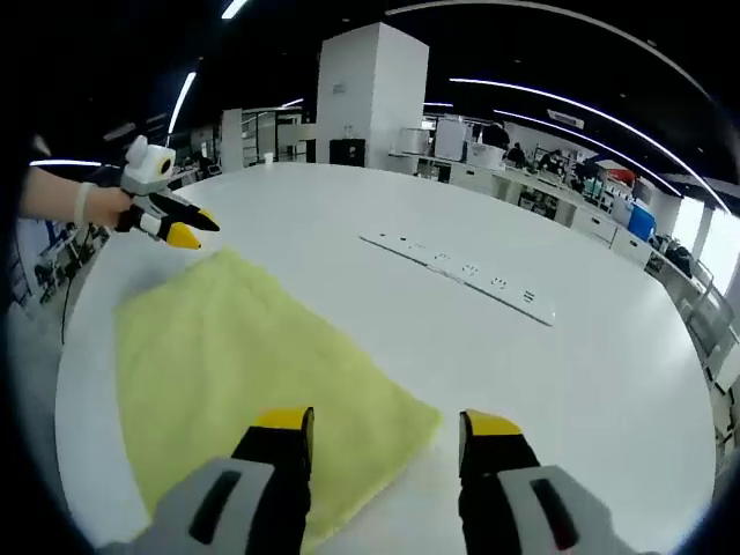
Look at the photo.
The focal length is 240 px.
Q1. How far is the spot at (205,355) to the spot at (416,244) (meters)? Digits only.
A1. 0.307

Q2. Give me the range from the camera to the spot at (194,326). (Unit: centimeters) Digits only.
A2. 18.6

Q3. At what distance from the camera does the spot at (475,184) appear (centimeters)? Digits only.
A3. 183.9

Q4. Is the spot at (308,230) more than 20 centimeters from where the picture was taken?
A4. Yes

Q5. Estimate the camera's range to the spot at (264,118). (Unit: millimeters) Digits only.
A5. 4055

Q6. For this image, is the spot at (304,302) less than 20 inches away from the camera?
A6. Yes

